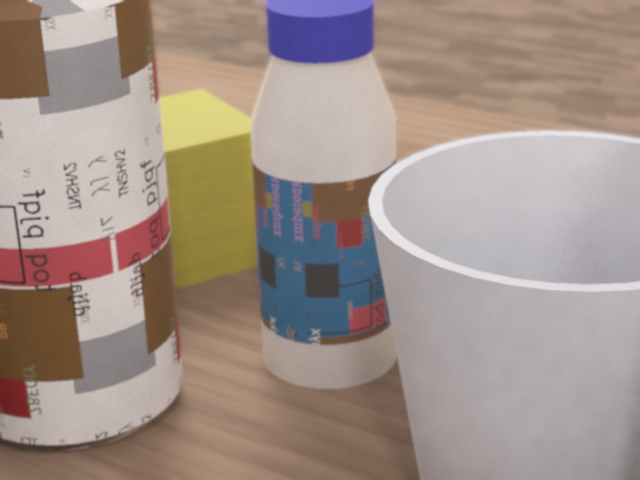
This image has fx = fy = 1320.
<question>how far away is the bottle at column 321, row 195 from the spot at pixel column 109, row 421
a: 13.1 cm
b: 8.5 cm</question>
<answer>b</answer>
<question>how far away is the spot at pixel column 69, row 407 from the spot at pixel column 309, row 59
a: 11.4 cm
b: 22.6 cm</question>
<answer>a</answer>
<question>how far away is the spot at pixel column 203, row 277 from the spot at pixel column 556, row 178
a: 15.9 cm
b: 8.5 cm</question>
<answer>a</answer>
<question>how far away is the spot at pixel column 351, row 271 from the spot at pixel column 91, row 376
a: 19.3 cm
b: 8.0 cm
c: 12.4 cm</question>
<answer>b</answer>
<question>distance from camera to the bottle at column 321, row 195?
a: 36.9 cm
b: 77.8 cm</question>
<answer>a</answer>
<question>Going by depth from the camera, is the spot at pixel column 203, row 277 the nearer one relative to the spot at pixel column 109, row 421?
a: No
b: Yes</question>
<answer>a</answer>
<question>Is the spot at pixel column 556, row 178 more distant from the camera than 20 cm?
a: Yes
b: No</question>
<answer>a</answer>
